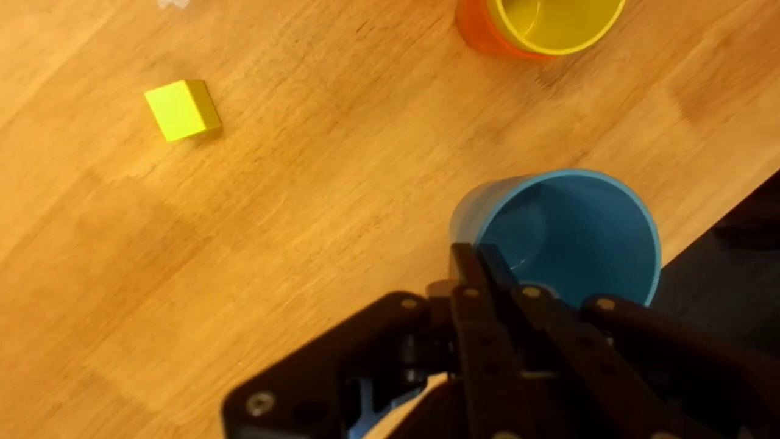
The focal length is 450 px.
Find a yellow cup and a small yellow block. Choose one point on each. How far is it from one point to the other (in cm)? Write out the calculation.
Yellow cup: at (553, 28), depth ≈ 30.3 cm
Small yellow block: at (180, 101), depth ≈ 29.7 cm
Gap in the image plane ≈ 25.5 cm
Depth gap = 30.3 - 29.7 = 0.6 cm
Total distance = sqrt(gap in the image plane^2 + depth gap^2) = sqrt(25.5^2 + 0.6^2) = 25.5 cm
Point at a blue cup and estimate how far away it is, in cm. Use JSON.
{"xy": [564, 220], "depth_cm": 22.2}
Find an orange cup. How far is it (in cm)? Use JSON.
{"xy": [483, 37], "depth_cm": 30.3}
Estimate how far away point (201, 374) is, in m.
0.383
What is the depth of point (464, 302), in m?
0.123
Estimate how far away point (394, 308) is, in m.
0.117
